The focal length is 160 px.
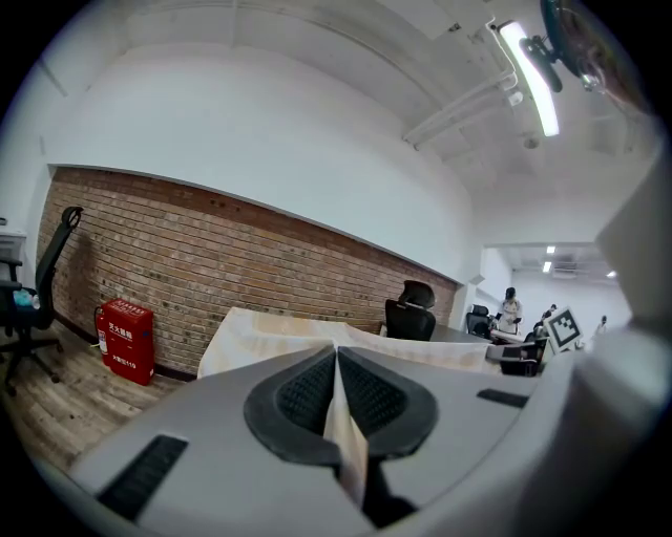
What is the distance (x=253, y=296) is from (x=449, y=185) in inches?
112.04

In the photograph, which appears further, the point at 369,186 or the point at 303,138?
the point at 369,186

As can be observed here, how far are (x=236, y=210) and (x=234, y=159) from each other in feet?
1.126

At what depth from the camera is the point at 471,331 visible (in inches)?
78.71

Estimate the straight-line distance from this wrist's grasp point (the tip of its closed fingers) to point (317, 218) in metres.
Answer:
1.068

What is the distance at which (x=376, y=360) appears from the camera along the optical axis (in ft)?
0.293

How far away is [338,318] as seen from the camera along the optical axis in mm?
1344

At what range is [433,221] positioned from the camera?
5.562 ft

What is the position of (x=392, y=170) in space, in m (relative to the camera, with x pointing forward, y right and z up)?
(1.387, 0.564, 0.971)

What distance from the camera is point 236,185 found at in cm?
84.6

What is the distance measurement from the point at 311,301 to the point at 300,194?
0.806 meters

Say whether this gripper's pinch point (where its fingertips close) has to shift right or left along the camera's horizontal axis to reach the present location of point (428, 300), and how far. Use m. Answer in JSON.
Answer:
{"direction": "right", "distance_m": 0.683}

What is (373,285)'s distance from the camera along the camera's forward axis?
58.90 inches

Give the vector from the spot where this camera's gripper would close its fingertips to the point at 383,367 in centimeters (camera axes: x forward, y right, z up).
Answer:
(-3.2, 1.9, -0.3)

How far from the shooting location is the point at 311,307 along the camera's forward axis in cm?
123.6

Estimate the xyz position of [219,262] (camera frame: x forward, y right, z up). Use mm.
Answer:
(943, -786, 34)

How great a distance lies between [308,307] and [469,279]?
2604mm

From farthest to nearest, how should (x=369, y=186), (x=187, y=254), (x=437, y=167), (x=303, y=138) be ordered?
(x=437, y=167), (x=369, y=186), (x=303, y=138), (x=187, y=254)

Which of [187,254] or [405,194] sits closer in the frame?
[187,254]

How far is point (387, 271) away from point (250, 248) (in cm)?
126.3

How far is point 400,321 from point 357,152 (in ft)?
4.861

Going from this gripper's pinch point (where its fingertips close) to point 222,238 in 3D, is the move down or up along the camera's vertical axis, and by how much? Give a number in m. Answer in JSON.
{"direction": "up", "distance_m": 0.252}

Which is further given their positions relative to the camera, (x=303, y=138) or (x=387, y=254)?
(x=387, y=254)

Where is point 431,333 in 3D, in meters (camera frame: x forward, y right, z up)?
(0.958, 0.661, -0.454)

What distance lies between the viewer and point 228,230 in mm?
958

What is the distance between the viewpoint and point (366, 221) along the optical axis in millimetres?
1273

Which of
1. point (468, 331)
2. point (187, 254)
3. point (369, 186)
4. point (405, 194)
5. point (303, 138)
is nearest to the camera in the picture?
point (187, 254)
